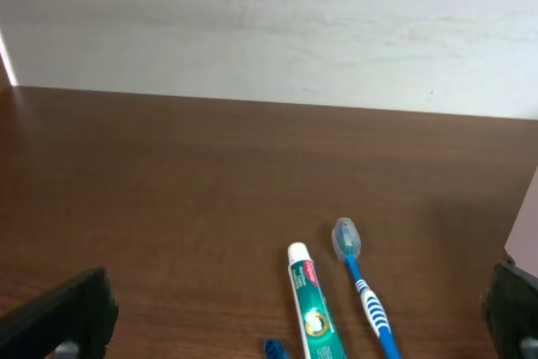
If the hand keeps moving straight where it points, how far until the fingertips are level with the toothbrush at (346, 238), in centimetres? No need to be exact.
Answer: 19 cm
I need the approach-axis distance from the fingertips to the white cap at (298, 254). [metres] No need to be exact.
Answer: 0.17 m
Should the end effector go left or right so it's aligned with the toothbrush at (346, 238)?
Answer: right
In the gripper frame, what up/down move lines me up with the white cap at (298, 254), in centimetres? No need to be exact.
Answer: down by 14 cm
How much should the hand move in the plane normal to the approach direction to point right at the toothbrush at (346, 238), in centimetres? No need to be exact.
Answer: right by 4 cm and down by 14 cm
